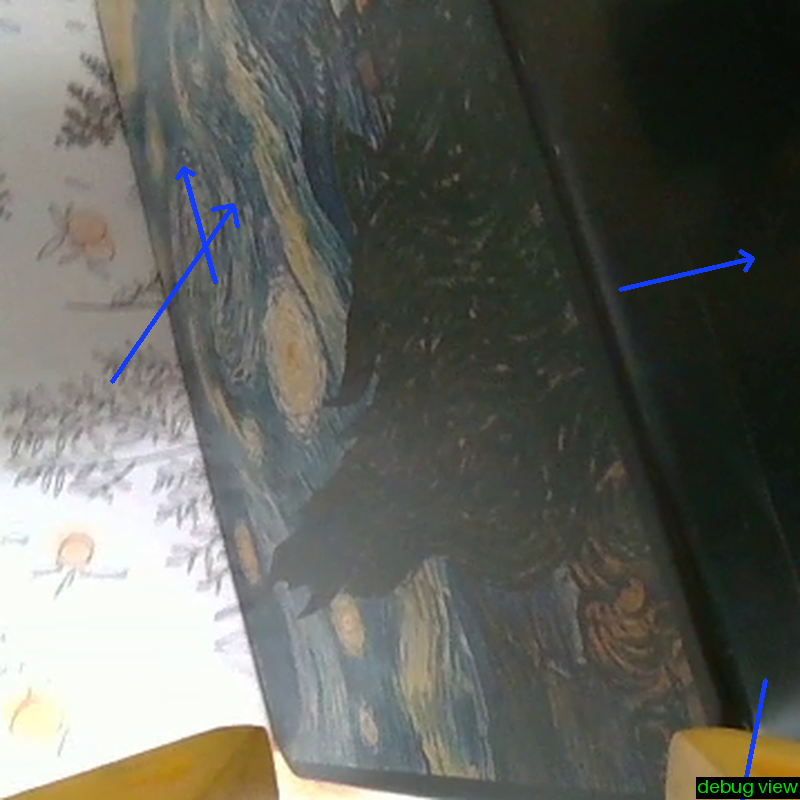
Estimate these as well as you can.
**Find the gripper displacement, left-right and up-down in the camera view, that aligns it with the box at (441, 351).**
Translate 10 mm left and 27 mm up.

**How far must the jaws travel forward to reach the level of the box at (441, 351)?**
Around 53 mm forward.

